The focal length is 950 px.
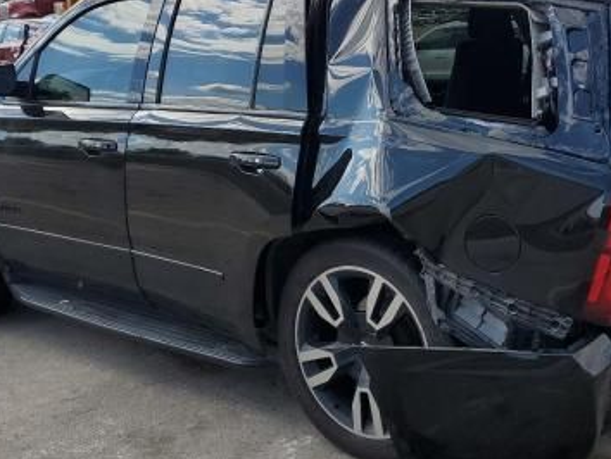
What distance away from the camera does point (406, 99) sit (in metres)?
3.23

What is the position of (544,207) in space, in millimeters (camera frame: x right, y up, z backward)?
(716, 64, -2811)

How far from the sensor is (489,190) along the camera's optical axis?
2.92 metres

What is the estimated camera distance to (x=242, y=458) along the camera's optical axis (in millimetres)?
3632

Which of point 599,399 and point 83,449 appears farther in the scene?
point 83,449

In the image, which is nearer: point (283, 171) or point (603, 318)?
point (603, 318)

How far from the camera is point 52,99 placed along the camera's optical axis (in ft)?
14.9

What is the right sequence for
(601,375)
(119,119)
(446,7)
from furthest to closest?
(119,119) → (446,7) → (601,375)

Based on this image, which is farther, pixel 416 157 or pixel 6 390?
pixel 6 390

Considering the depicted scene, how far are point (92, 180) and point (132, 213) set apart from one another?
0.30 m

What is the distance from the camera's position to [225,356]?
382 cm

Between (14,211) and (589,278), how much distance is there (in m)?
3.00

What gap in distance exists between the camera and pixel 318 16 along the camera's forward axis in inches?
138

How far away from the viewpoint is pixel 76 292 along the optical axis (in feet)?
15.2

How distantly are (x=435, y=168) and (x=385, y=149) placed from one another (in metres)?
0.22

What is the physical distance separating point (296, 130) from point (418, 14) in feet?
1.99

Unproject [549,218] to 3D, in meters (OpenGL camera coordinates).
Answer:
(0.73, 0.03, -2.81)

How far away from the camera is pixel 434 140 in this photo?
3.09 m

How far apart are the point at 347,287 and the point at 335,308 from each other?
3.4 inches

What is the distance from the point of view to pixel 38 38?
4.73 meters

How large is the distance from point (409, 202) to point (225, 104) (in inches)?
39.8

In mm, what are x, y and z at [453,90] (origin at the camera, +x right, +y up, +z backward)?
(553, 520, -3520)

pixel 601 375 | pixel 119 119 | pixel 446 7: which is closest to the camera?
pixel 601 375
